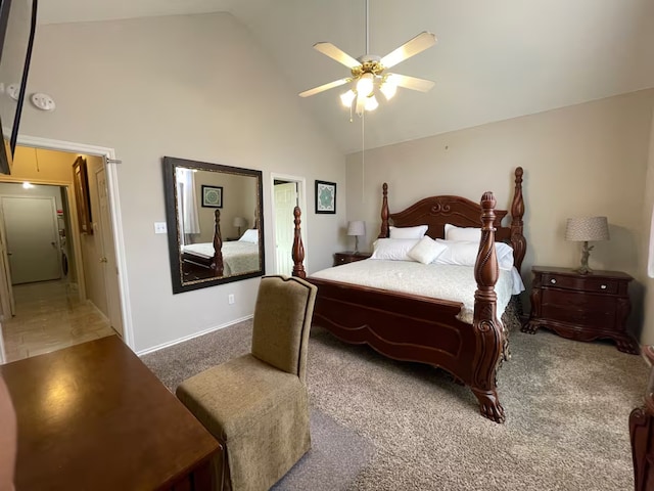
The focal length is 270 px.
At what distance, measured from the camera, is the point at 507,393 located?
6.71 feet

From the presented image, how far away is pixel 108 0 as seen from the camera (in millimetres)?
2029

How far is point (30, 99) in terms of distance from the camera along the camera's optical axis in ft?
6.66

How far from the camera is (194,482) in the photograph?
0.69 meters

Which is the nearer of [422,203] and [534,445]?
[534,445]

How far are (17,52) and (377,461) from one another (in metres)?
2.33

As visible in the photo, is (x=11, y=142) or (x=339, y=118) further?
(x=339, y=118)

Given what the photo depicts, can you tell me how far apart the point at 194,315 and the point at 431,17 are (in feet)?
12.8

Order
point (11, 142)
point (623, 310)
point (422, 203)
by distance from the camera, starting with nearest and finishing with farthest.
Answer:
point (11, 142)
point (623, 310)
point (422, 203)

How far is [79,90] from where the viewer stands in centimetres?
224

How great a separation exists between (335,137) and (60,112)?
3470 mm

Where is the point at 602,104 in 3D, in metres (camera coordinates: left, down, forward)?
(-2.90, -1.48, 2.84)

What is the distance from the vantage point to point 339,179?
4941 millimetres

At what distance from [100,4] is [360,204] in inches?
152

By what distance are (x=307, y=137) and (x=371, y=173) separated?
4.16 feet

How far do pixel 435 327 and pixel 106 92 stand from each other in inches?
135

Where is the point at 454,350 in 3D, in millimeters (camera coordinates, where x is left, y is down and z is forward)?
(-926, 763, 1960)

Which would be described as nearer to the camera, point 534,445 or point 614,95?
point 534,445

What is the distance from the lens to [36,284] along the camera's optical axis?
6.02 meters

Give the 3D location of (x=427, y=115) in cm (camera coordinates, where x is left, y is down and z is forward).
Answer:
(-137, -177, 366)

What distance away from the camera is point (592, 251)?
9.80 feet

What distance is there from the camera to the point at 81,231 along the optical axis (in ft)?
14.2

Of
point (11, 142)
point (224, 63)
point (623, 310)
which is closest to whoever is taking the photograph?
point (11, 142)
